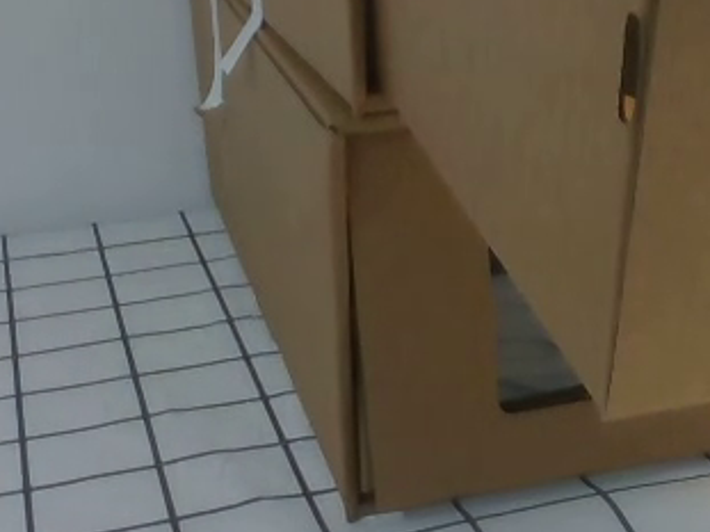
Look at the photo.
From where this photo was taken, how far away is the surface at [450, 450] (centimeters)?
46
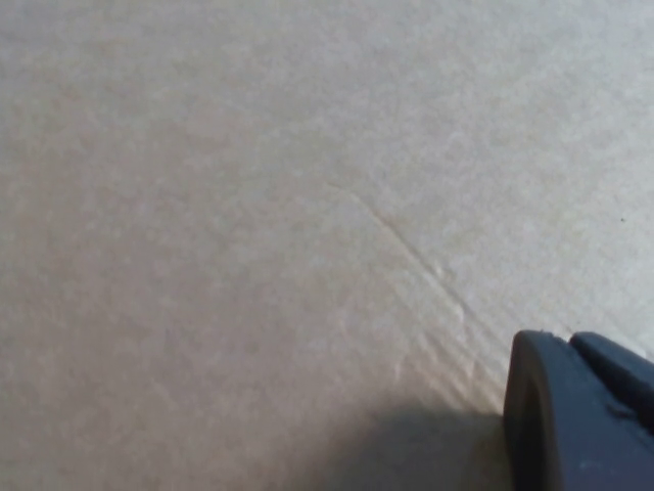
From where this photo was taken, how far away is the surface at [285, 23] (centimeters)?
18
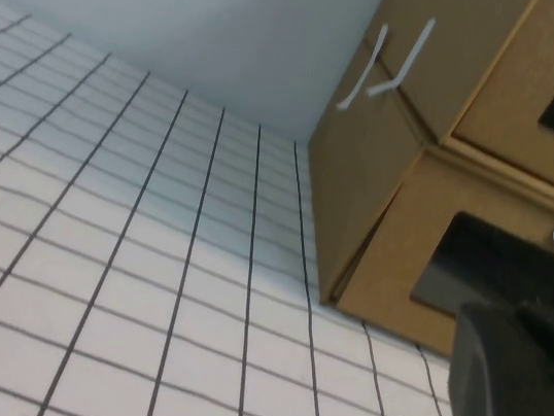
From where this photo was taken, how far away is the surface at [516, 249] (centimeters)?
44
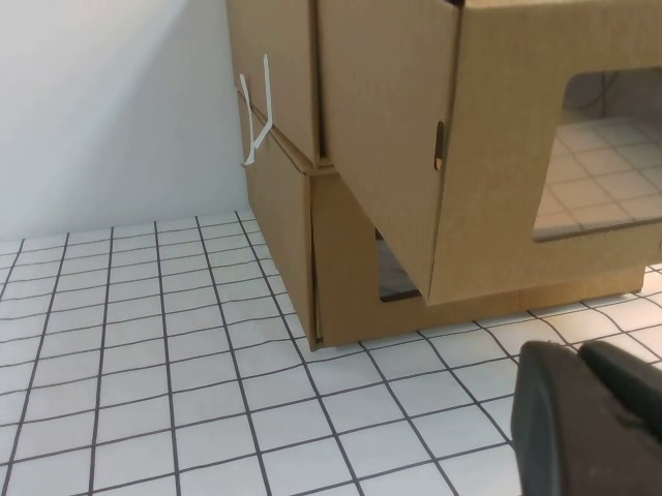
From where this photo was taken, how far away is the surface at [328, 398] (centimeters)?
42
